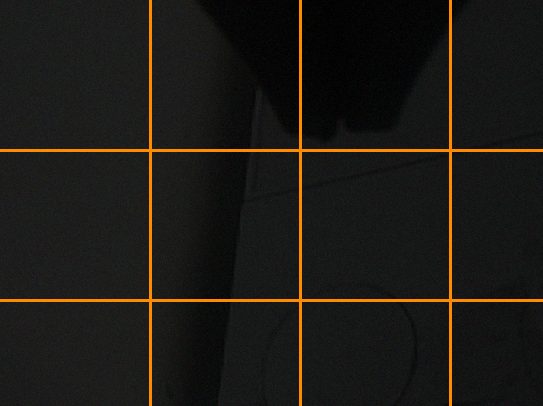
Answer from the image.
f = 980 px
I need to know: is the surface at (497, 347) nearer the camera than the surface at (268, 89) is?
No.

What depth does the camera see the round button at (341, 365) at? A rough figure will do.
20 cm.

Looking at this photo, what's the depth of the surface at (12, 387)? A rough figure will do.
18 cm.

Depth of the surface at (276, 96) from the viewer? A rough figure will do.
11 cm.

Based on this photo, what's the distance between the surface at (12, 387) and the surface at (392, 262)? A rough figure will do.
8 cm.

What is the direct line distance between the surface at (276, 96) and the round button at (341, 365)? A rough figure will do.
10 cm.

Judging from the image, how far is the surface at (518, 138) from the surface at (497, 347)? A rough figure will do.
5 cm.

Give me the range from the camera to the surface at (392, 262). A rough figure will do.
21 cm.

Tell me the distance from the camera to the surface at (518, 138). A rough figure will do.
21 cm.

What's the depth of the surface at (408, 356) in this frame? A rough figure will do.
19 cm.

